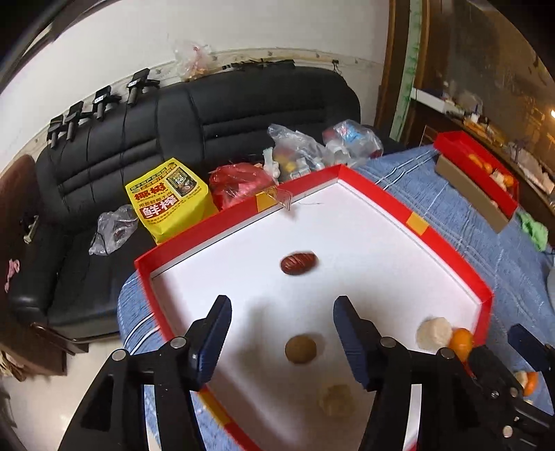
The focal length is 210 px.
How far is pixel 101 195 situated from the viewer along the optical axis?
0.703m

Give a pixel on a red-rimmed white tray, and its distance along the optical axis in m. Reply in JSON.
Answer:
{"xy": [447, 249], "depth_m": 0.188}

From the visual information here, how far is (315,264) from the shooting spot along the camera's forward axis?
190 millimetres

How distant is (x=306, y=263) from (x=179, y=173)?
65.9 cm

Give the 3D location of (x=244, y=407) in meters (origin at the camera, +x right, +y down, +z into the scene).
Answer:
(-0.024, 0.109, 0.114)

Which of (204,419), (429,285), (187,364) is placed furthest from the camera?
(429,285)

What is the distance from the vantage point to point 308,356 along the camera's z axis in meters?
0.126

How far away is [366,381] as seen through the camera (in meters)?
0.062

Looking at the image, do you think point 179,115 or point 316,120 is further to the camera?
point 316,120

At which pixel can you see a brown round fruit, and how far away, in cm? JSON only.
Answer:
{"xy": [301, 349], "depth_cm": 12.5}

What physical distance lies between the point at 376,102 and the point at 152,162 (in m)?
1.481

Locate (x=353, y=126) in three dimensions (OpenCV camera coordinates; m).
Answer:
(0.317, -0.512, 0.772)

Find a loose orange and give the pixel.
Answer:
[530,383]

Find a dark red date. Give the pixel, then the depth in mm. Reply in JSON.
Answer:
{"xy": [298, 263], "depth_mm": 171}

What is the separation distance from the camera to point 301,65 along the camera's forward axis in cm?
86.9

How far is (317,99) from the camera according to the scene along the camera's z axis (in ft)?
2.908

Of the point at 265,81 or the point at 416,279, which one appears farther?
the point at 265,81

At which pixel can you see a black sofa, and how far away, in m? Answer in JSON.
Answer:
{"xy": [243, 104], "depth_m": 0.792}

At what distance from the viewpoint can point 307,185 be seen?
0.782ft

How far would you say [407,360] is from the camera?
60mm

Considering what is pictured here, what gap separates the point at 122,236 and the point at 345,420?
0.860 meters

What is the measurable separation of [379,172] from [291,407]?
0.338 meters
